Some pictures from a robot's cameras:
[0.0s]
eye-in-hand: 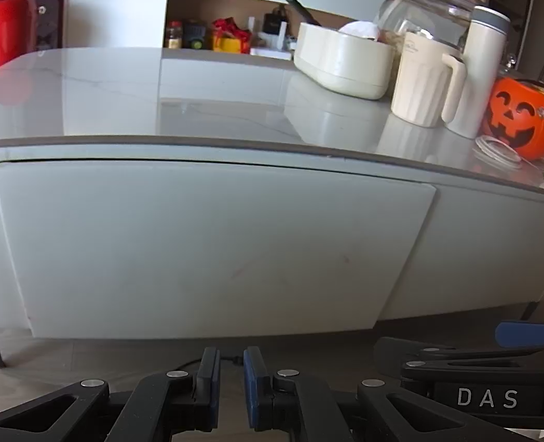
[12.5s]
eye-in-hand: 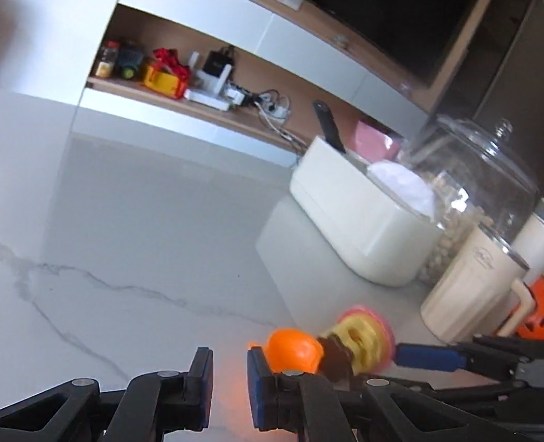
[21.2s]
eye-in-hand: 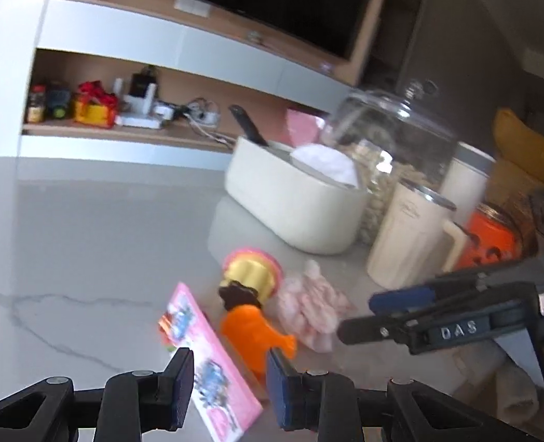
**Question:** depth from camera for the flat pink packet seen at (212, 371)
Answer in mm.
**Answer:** 214

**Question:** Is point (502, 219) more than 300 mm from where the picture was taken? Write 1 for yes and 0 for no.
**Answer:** 1

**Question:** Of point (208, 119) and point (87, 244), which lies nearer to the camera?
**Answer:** point (87, 244)

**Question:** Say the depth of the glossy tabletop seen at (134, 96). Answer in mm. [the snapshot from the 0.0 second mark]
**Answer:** 399

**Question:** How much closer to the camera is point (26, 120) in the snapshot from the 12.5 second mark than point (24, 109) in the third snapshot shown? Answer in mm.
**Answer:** 771

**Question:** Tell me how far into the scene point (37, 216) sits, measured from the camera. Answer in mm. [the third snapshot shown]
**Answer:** 364

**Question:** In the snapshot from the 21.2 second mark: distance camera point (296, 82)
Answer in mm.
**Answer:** 1848

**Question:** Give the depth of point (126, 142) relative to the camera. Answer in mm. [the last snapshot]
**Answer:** 1429

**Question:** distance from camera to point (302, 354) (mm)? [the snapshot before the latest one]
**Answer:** 218

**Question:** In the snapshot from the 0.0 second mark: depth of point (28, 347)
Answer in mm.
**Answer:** 500

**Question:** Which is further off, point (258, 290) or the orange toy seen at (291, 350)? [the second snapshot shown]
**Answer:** point (258, 290)

